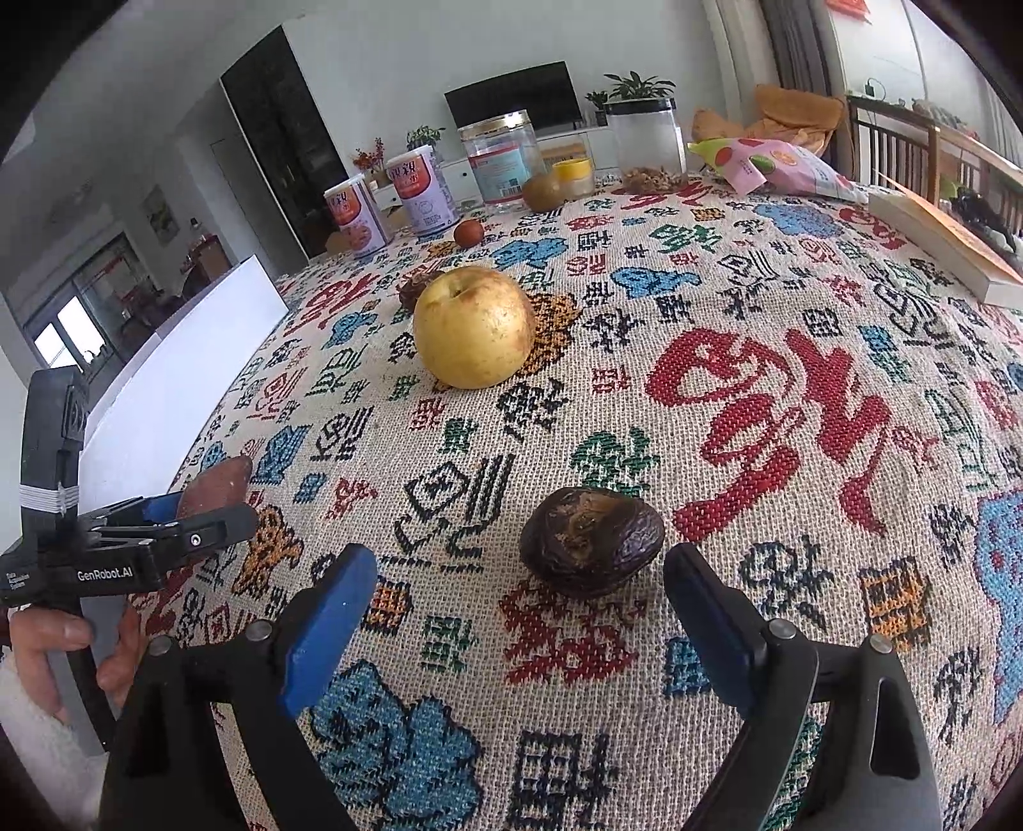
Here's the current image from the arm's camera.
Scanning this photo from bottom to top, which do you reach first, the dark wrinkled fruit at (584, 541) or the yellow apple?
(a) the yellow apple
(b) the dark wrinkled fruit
(b) the dark wrinkled fruit

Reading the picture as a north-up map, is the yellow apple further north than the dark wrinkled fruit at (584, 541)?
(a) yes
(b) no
(a) yes

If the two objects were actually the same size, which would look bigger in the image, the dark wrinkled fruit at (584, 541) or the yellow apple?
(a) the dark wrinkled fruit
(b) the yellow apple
(a) the dark wrinkled fruit

